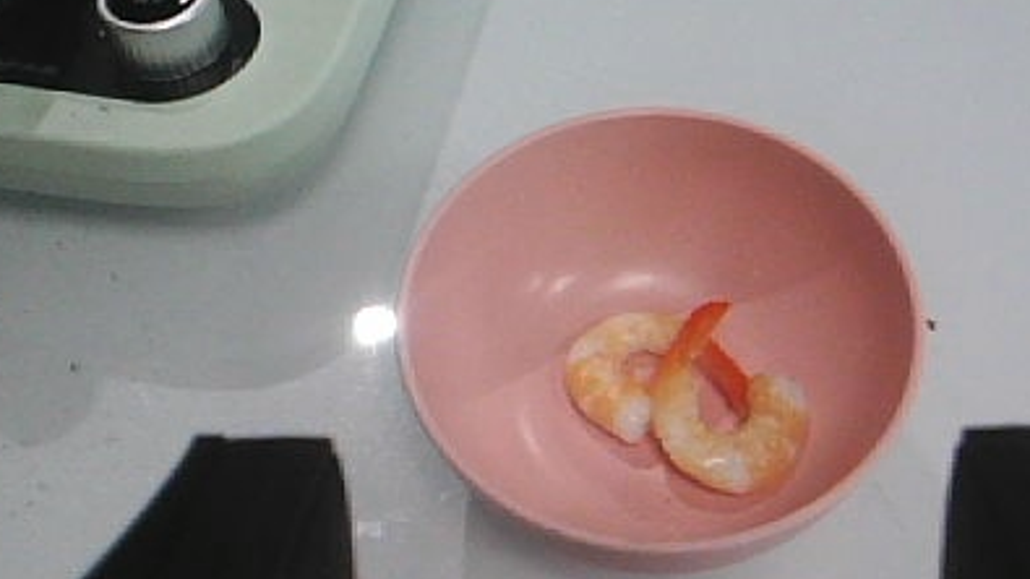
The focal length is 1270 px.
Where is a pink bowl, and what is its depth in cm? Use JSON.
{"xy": [608, 215], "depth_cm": 37.4}
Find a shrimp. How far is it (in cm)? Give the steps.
Pixel: (608, 389)
Endpoints: (570, 353), (647, 377)
Size in the image = sqrt((647 - 570)^2 + (377 - 353)^2) = 81 px
True size: about 2.3 cm
Depth = focal length * true size / size in the image = 1270 * 2.3 / 81 = 36.1 cm
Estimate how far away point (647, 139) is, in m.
0.367
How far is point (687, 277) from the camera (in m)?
0.380
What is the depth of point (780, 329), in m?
0.366
